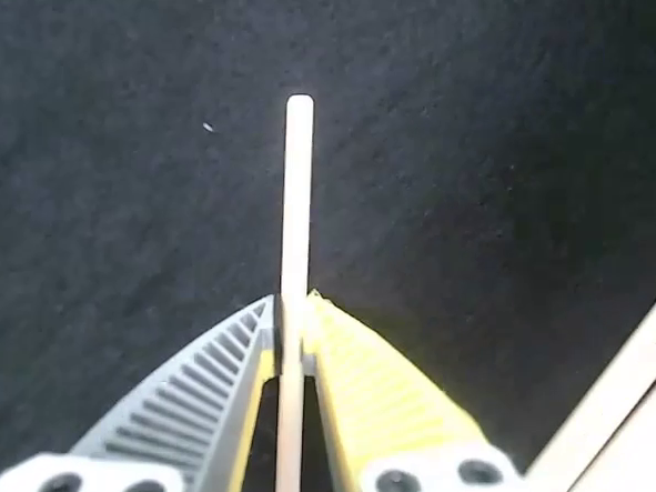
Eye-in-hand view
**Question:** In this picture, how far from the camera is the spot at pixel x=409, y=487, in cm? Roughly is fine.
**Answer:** approximately 8 centimetres

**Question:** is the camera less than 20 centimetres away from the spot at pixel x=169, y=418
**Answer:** yep

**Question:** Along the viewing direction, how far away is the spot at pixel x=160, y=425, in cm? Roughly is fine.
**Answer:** approximately 9 centimetres

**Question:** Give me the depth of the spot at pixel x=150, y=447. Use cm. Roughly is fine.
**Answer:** approximately 8 centimetres

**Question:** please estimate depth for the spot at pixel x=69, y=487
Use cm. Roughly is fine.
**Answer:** approximately 7 centimetres

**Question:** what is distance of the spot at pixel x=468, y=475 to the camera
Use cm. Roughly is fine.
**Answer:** approximately 8 centimetres

